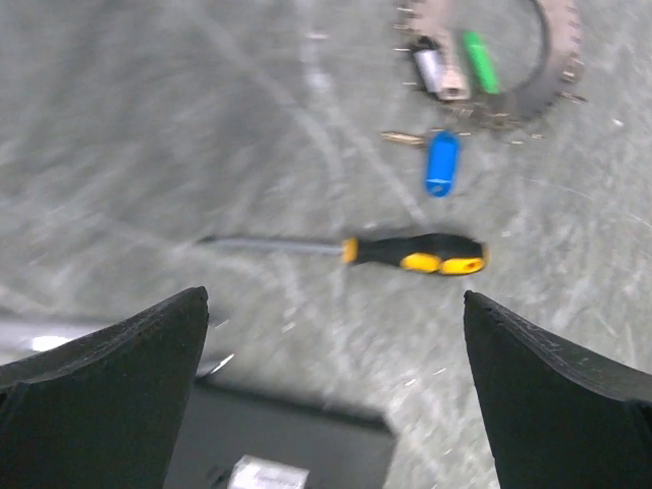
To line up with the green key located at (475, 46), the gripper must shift right.
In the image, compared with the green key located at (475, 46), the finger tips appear lower.
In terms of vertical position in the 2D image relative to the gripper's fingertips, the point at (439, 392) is further down.
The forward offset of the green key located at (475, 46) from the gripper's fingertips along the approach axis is 9.4 in.
